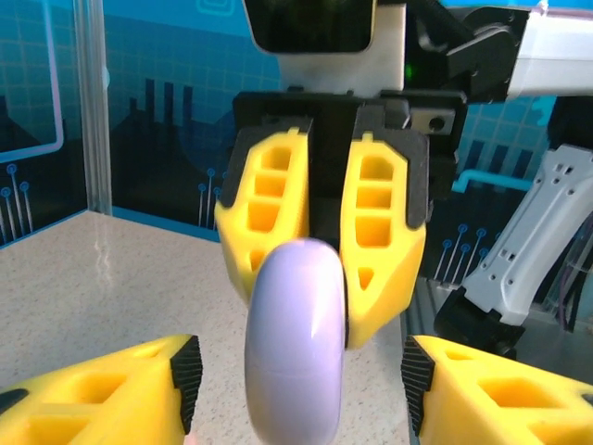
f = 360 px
i need the depth for the point at (239, 221)
(in m) 0.111 m
Depth to the point at (498, 366), please. (in m) 0.070 m
Which is nearer to the camera, would you say: the point at (347, 216) or the point at (478, 69)? the point at (347, 216)
How far from the camera would you say the point at (269, 75) is, in m? 0.689 m
distance from camera to the point at (448, 320), in m? 0.427 m
Measure the straight-line distance from the point at (239, 221) to the point at (478, 69). (in m) 0.180 m
